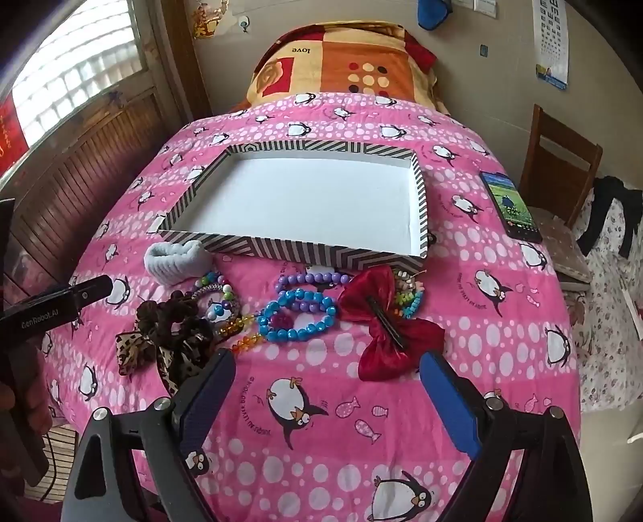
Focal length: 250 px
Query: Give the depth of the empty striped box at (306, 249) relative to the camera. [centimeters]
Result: roughly 24.5 cm
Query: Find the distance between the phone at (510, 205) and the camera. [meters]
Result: roughly 0.307 m
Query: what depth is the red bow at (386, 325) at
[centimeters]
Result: roughly 20.4 cm
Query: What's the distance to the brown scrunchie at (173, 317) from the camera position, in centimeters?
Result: roughly 20.6 cm
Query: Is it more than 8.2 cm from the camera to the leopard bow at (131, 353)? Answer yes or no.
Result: yes
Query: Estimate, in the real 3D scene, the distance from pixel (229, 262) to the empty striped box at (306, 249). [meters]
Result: roughly 0.102 m
